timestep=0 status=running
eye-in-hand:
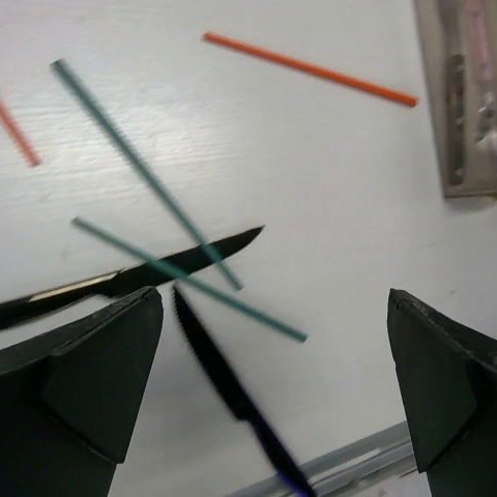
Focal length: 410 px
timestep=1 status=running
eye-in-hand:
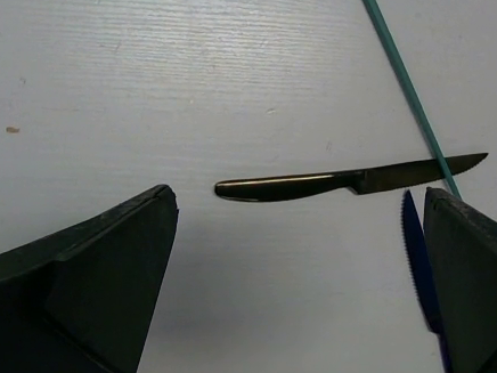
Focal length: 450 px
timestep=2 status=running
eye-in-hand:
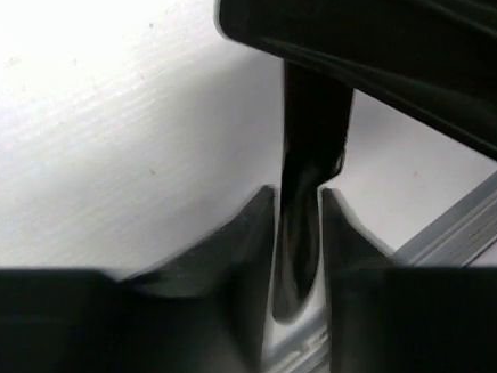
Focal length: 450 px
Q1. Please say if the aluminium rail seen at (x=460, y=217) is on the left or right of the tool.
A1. right

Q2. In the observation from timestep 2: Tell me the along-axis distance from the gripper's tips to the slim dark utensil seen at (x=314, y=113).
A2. 0.2 inches

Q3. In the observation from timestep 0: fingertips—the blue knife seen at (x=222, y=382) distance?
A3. 7.1 inches

